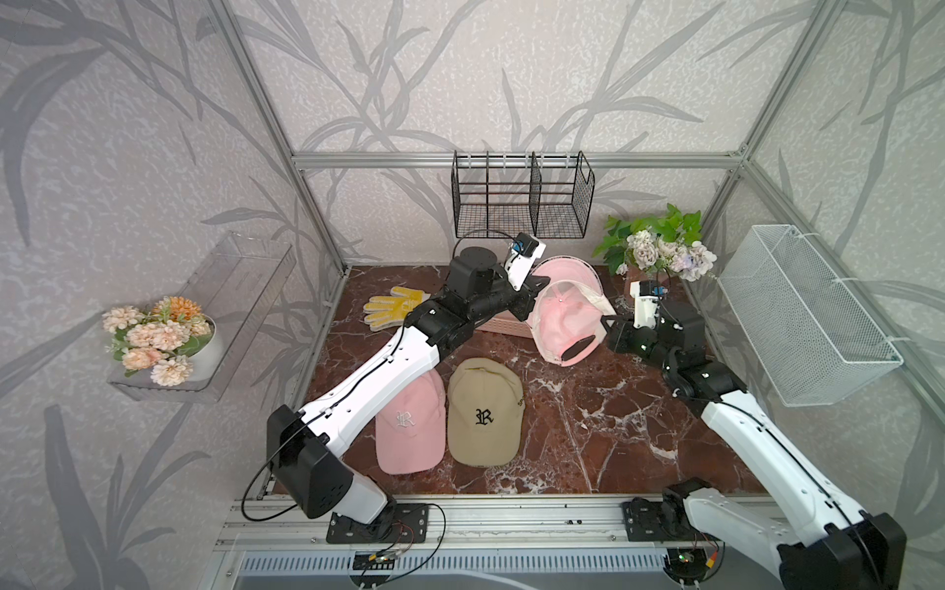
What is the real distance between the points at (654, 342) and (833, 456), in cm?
48.1
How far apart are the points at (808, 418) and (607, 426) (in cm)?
42.6
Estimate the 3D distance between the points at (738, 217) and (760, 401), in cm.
50.3
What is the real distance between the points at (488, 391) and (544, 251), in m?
0.39
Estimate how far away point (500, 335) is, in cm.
104.8
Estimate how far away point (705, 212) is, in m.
1.11
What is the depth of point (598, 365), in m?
0.99
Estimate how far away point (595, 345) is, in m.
0.80
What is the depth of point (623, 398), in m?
0.93
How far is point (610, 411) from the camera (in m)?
0.91
